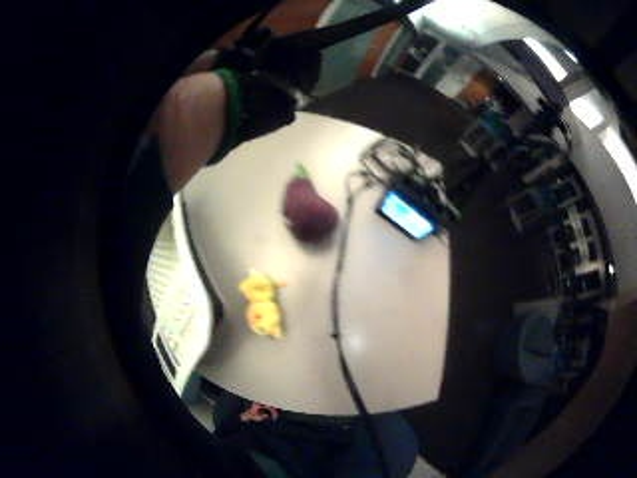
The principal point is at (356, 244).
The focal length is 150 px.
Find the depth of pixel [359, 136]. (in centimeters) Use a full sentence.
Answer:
Pixel [359, 136] sits 40.4 centimeters from the camera.
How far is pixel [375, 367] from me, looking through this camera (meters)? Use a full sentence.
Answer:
In camera coordinates, pixel [375, 367] has a depth of 0.235 meters.
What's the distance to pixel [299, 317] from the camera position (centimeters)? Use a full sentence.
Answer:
In this image, the depth of pixel [299, 317] is roughly 24.5 centimeters.
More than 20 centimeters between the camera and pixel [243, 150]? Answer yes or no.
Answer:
Yes
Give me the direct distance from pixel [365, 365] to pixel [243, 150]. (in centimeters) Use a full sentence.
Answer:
Pixel [243, 150] lies at a distance from pixel [365, 365] of about 61.7 centimeters.
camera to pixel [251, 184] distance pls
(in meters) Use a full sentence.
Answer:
The distance from the camera to pixel [251, 184] is 0.297 meters.
